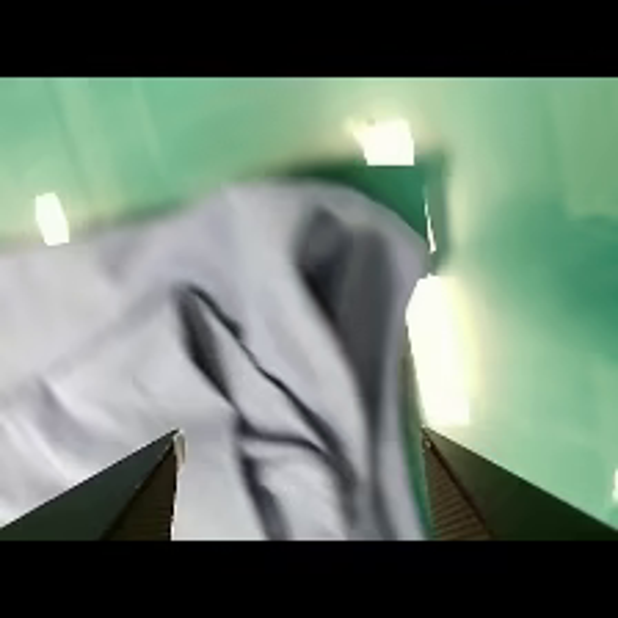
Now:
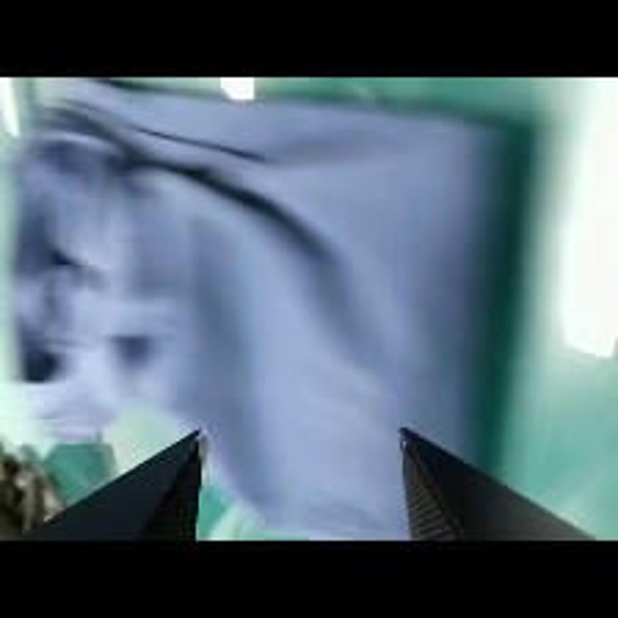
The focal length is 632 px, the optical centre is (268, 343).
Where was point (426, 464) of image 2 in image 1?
on the gripper
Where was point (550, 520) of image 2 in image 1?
on the gripper
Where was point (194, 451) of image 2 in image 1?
on the gripper
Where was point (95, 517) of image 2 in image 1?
on the gripper
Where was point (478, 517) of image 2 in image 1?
on the gripper
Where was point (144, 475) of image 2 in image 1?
on the gripper
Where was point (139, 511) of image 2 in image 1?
on the gripper
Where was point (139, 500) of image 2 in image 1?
on the gripper
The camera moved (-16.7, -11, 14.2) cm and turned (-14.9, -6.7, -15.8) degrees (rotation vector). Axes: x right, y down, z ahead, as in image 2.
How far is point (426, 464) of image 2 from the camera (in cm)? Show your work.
Same point in image 1: it moves with the camera, so can't triangulate
Depth ≈ 16.6 cm
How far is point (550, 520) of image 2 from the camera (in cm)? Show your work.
Same point in image 1: it moves with the camera, so can't triangulate
Depth ≈ 13.3 cm
